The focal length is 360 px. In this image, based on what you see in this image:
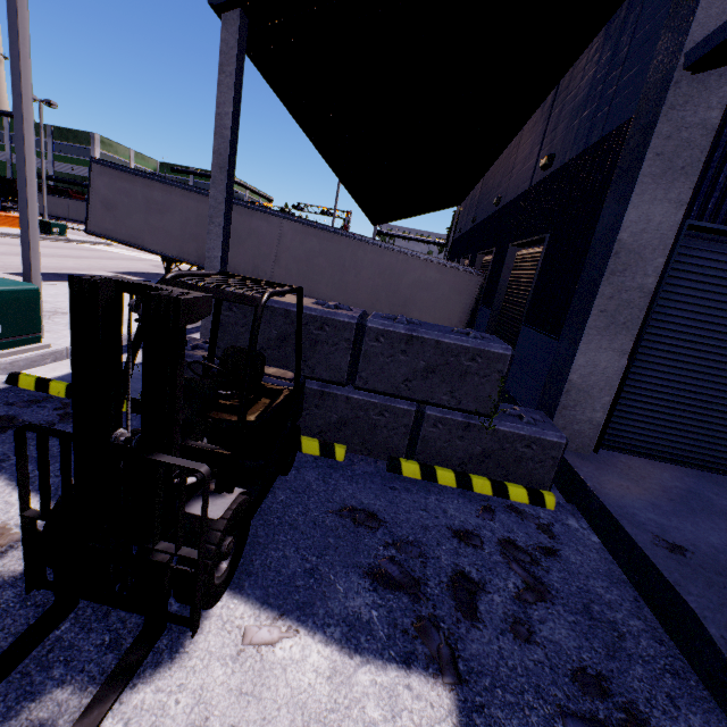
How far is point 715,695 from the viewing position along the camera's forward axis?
2.65 meters

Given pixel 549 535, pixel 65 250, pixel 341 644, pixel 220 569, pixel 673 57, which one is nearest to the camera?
pixel 341 644

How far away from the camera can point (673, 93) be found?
14.4 feet

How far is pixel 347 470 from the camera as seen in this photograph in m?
4.64

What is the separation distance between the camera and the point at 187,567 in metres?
2.32

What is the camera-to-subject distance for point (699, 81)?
171 inches

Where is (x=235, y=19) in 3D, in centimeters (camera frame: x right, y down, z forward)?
(-173, -465, 491)

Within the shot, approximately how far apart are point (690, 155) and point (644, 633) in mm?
5367

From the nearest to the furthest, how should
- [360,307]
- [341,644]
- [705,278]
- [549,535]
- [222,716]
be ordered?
[222,716] → [341,644] → [549,535] → [705,278] → [360,307]

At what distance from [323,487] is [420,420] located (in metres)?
1.60

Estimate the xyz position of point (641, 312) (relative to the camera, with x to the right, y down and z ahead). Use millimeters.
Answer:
(3844, -700, 5031)

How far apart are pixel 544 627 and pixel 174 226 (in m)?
15.8

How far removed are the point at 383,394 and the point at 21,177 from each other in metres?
6.83

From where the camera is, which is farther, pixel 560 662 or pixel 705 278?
pixel 705 278

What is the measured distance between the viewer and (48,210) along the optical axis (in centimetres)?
4947

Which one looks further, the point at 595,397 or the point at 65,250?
the point at 65,250

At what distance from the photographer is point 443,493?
455 cm

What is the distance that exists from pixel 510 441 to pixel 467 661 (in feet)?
9.18

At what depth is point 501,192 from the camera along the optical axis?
44.4 ft

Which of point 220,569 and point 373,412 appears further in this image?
point 373,412

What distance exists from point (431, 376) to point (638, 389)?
3515 mm

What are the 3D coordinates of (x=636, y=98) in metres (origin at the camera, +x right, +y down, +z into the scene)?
(4.10, -3.98, 5.46)

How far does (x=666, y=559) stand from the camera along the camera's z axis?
3.49 metres
